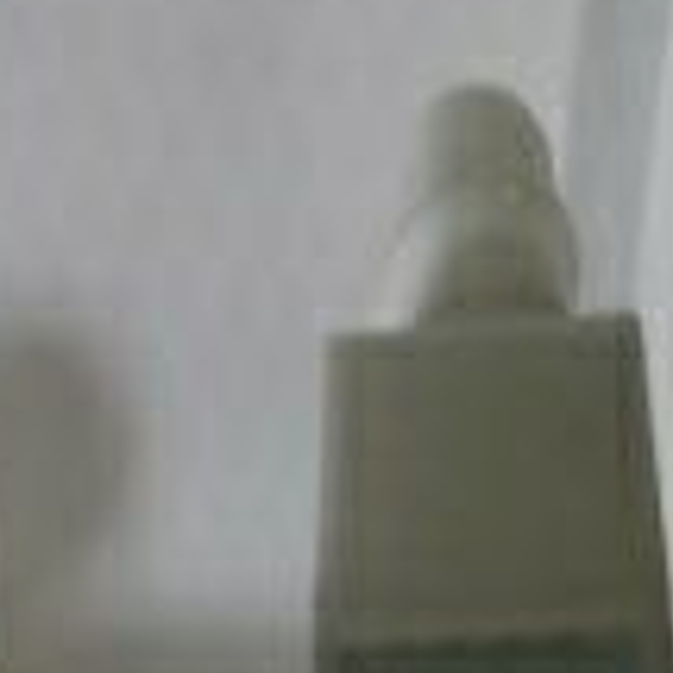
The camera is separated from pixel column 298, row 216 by 17.4 centimetres.
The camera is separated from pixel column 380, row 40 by 16.6 centimetres.
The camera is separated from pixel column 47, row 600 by 19.4 centimetres.
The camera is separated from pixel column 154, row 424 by 18.5 centimetres.
